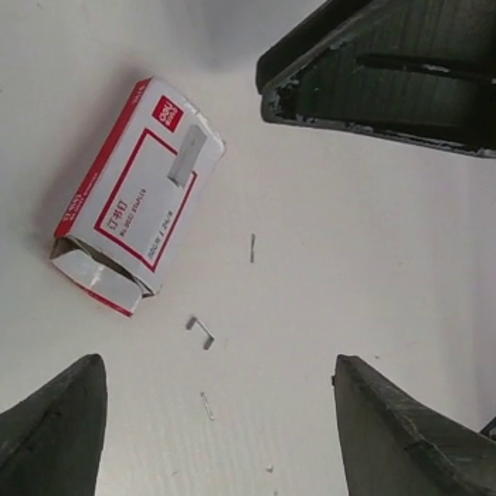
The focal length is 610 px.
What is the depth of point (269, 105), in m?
0.201
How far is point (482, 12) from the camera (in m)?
0.182
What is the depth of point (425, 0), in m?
0.181
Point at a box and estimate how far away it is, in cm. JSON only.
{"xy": [125, 220], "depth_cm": 19.8}
